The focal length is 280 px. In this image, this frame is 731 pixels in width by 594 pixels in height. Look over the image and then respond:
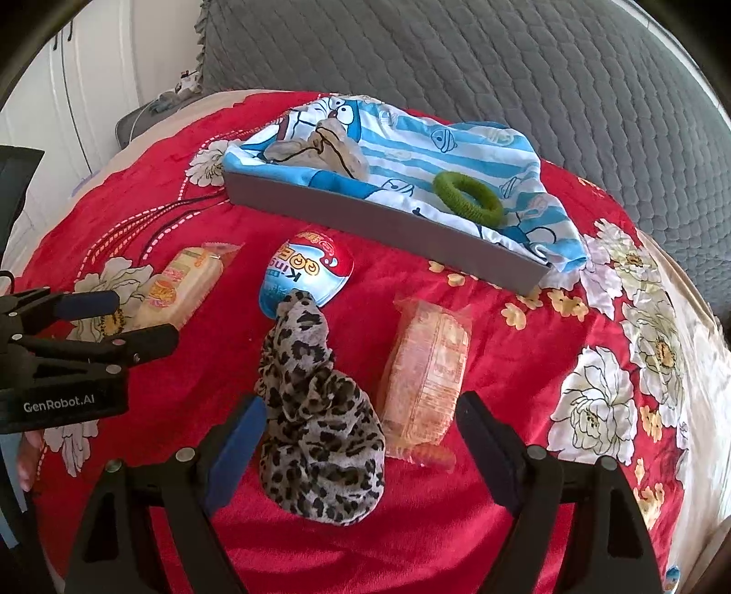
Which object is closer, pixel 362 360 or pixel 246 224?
pixel 362 360

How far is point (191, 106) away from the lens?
0.430m

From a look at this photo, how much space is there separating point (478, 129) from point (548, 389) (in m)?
0.330

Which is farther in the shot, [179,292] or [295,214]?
[295,214]

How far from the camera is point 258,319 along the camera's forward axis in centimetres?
17.8

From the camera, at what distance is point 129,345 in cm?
10.1

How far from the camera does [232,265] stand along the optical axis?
20.0 centimetres

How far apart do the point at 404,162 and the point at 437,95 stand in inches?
12.63

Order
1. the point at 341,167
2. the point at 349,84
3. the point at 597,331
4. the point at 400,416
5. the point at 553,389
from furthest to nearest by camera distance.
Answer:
1. the point at 349,84
2. the point at 341,167
3. the point at 597,331
4. the point at 553,389
5. the point at 400,416

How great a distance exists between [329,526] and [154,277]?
0.757ft

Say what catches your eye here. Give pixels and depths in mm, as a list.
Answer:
- orange cracker packet (429, 370): 140 mm
- scrunchie (315, 411): 98 mm

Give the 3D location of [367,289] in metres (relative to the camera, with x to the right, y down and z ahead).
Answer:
(0.003, -0.021, 0.193)

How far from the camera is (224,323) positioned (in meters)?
0.175

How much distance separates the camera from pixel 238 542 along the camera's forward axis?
0.327 ft

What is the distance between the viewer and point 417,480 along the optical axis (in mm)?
129

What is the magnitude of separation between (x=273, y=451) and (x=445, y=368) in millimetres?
94

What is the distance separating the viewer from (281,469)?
0.339 ft

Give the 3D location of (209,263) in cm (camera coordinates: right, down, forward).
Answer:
(-10.9, -4.0, 17.5)
